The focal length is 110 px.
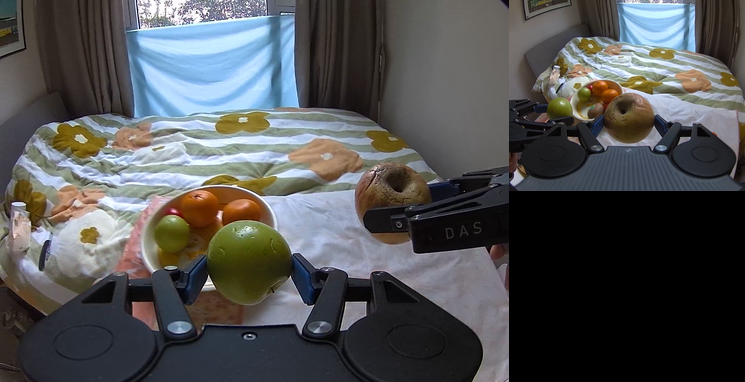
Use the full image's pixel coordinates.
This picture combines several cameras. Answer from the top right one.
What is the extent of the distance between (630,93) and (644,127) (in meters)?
0.046

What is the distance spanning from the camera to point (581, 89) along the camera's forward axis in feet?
1.237

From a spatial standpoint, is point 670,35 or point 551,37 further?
point 670,35

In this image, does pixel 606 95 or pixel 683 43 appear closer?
pixel 606 95

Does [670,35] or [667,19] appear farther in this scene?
[670,35]

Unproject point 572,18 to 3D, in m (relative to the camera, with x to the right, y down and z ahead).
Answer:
(-0.866, -1.125, 1.259)

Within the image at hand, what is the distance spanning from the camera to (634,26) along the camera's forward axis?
1420 mm

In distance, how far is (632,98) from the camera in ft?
0.426

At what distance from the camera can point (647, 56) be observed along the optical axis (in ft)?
3.383

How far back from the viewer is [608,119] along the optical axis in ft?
0.398

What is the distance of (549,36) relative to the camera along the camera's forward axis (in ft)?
3.361

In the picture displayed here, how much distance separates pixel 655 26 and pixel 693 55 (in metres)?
0.678

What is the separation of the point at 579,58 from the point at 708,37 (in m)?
1.534

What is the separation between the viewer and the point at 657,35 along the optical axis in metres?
1.358

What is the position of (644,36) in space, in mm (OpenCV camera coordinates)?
(240, -796, 1455)

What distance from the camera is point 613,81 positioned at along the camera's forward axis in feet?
1.372

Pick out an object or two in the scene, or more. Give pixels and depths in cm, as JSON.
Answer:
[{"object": "bed", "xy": [671, 70], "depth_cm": 82.0}, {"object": "kiwi", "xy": [595, 112], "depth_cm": 30.9}]

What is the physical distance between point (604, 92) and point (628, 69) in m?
0.602
